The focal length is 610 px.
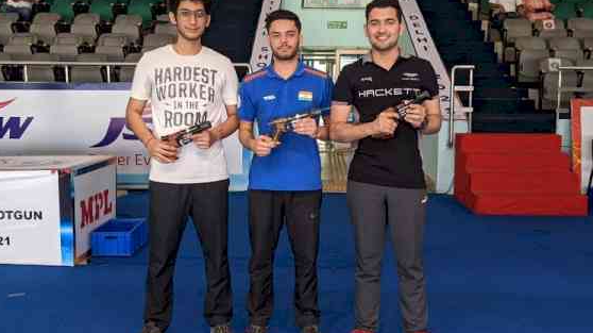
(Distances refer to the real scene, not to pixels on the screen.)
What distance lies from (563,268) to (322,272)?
1725mm

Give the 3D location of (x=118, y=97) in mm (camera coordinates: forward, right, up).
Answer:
(6895, -2007, 780)

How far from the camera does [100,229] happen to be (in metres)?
4.67

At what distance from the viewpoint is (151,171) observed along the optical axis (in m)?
2.90

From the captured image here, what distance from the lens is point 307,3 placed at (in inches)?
419

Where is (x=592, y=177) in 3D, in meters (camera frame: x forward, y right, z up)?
(6.67, 3.25, -0.12)

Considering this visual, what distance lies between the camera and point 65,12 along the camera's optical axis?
979 cm

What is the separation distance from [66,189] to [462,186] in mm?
4071

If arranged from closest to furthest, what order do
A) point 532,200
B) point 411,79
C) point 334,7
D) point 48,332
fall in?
point 411,79 < point 48,332 < point 532,200 < point 334,7

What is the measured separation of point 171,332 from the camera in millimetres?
3160

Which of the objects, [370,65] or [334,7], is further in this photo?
[334,7]

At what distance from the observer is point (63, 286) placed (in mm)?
3855

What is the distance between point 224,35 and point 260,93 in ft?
24.3

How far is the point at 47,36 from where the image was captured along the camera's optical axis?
8789 millimetres

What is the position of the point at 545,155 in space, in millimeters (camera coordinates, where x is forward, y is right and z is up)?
(6619, 2716, 116)

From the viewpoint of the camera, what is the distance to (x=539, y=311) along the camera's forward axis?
351 cm

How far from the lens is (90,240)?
4496 millimetres

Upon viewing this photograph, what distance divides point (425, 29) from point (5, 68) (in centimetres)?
581

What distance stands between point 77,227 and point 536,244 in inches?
141

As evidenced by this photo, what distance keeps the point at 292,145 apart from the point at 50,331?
1596 mm

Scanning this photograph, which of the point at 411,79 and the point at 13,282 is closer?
the point at 411,79

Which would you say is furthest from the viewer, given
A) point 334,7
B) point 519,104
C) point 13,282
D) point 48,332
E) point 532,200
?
point 334,7

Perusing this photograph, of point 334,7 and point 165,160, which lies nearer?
point 165,160
